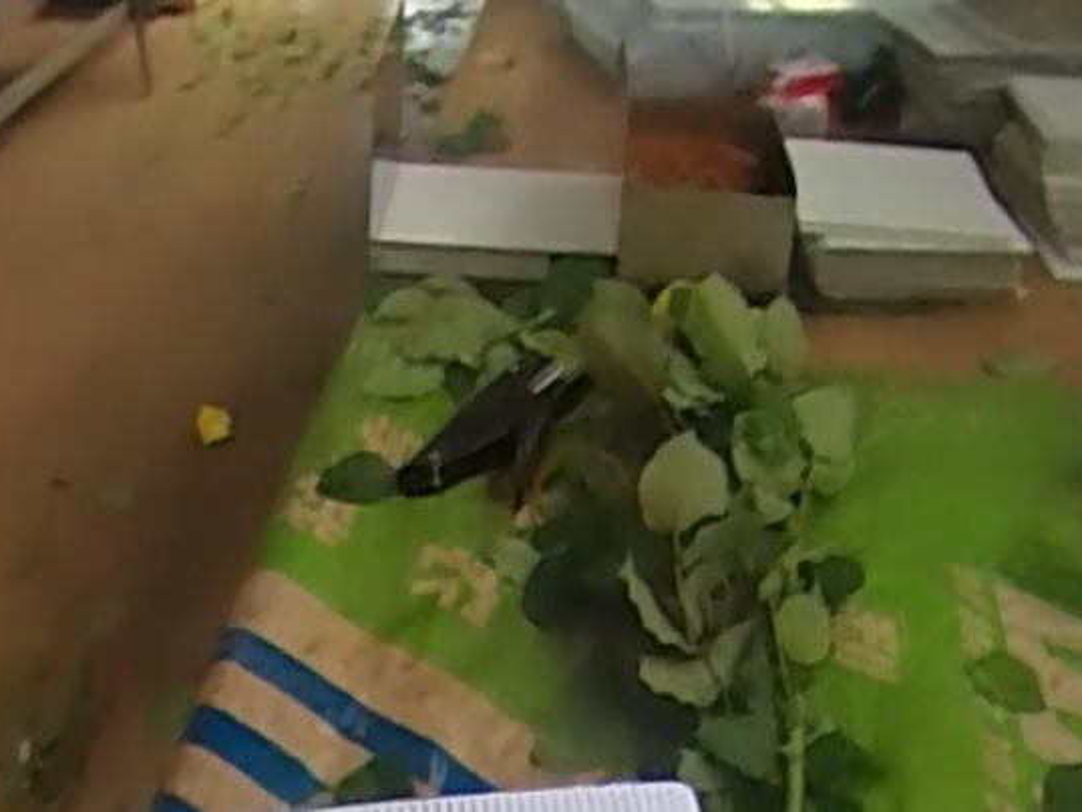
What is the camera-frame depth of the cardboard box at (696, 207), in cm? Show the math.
Opposite edges: (748, 98), (748, 295)
Actual size parallel to the image plane ≈ 15.4 cm
Size in the image = 295 − 98 = 197 px
Focal length ≈ 1400 px
Depth = focal length × actual size ÷ size in the image = 1400 × 15.4 ÷ 197 = 109.4 cm
